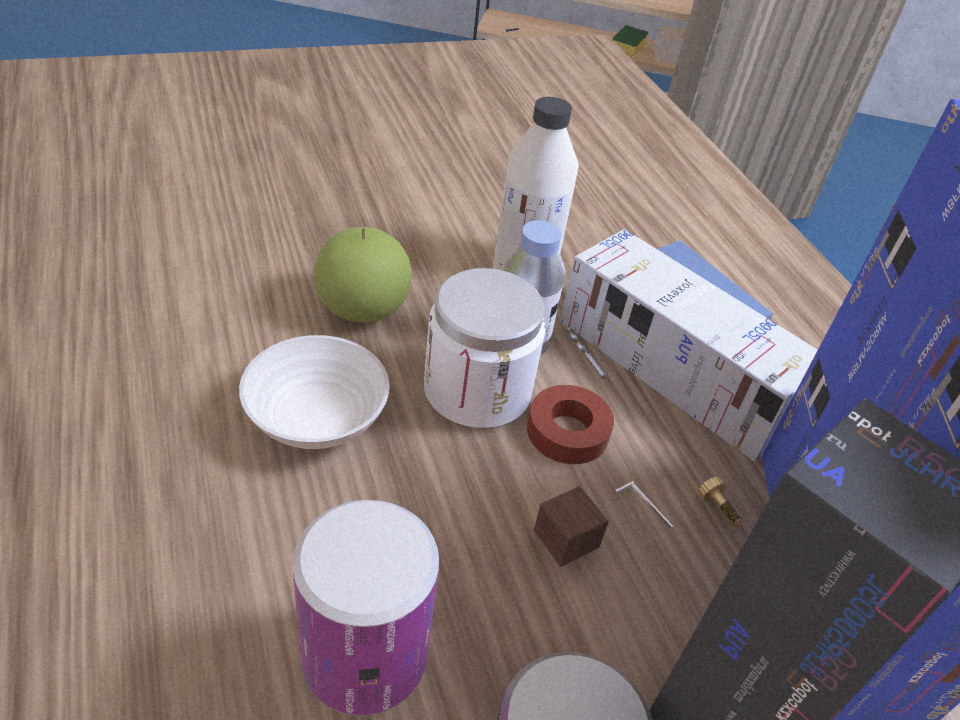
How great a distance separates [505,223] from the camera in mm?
738

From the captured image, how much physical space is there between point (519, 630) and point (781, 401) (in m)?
0.25

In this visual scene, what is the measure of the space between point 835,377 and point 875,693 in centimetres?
18.9

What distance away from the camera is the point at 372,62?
1.06m

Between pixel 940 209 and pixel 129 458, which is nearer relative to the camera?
pixel 940 209

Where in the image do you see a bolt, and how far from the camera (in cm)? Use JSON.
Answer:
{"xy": [715, 494], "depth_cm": 60.6}

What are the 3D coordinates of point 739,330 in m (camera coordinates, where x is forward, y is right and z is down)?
(0.646, 0.199, -0.023)

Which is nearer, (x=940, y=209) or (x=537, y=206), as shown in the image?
(x=940, y=209)

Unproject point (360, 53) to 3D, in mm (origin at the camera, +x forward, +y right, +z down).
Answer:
(1078, -153, -391)

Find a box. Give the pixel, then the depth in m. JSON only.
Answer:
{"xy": [686, 339], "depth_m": 0.643}

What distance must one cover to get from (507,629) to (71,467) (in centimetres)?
31.6

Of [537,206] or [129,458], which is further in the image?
[537,206]

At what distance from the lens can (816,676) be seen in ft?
1.23

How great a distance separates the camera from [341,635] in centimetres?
41.3

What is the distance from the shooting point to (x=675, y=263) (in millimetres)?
700

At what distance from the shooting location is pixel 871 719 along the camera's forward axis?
1.552 ft

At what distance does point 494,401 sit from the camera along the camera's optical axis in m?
0.62

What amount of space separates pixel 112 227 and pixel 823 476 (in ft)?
2.18

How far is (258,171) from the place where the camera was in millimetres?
862
